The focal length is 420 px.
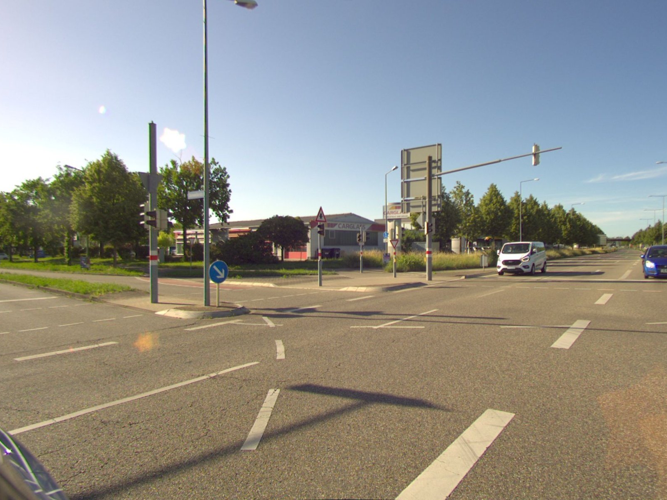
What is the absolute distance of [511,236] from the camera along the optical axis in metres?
65.5

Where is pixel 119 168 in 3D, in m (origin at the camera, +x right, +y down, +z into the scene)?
(-17.89, -6.66, 35.50)

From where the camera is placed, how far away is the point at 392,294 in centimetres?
1534

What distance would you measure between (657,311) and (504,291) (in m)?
5.85

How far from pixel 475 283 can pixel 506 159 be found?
5886 mm

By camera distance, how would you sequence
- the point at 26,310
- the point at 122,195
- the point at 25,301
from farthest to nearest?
the point at 122,195 → the point at 25,301 → the point at 26,310

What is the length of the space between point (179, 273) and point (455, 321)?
2831 centimetres

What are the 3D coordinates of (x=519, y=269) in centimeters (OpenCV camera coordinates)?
(1052, 109, 2308)

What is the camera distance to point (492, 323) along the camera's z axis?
28.3 feet

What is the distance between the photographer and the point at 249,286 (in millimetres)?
21404

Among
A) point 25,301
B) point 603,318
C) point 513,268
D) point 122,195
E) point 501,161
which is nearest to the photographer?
point 603,318

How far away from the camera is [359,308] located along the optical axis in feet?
38.0

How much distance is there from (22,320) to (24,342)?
11.8 ft

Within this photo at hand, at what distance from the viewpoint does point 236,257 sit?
37753 mm

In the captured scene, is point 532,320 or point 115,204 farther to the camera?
point 115,204

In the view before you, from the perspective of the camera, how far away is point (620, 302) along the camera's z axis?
11476 millimetres

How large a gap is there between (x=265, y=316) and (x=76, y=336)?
3962 mm

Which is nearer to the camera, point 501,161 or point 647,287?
point 647,287

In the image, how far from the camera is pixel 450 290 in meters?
16.5

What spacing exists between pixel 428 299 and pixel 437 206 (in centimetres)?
885

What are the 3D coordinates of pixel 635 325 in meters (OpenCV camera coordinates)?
(5.93, 1.44, 7.93)

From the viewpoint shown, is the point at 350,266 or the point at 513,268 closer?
the point at 513,268

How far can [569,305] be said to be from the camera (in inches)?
435
